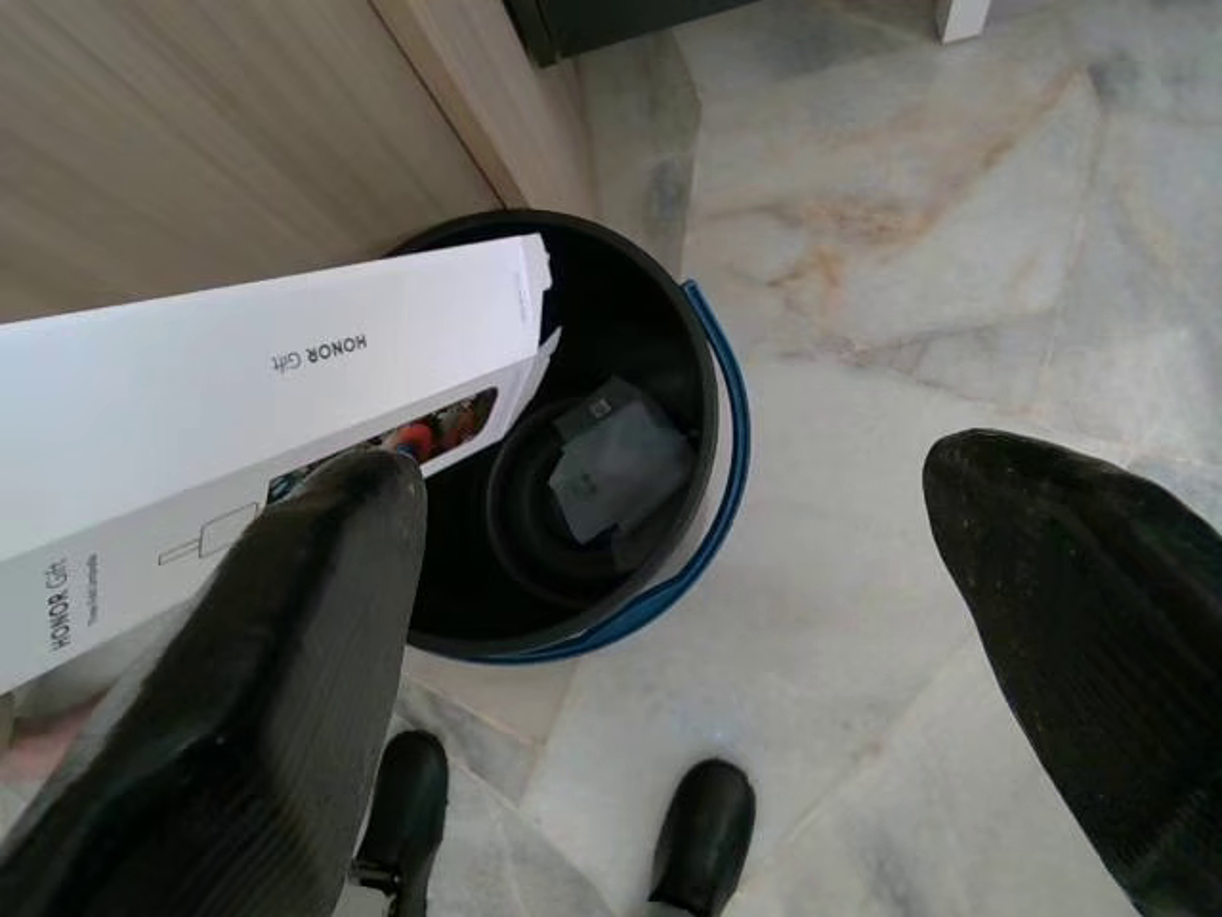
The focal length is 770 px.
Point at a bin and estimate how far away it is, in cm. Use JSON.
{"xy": [711, 383], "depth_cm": 45.9}
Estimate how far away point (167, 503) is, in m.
0.251
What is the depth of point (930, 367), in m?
0.689
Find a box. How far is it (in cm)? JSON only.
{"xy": [247, 390], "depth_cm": 26.8}
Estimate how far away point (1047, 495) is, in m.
0.075
